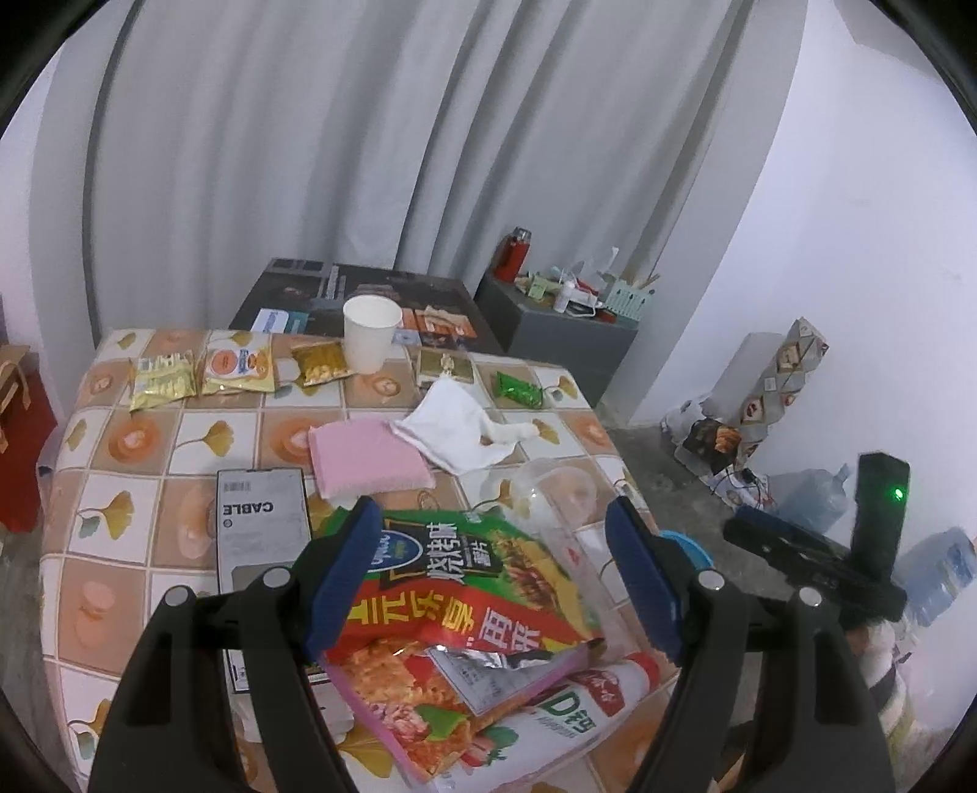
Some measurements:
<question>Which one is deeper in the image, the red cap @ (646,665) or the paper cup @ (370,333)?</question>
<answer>paper cup</answer>
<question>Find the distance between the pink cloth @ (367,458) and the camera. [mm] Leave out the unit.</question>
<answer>331</answer>
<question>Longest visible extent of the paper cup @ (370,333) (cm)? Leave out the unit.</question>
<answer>10.3</answer>
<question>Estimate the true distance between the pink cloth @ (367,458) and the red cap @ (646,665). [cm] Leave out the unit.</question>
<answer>29.7</answer>
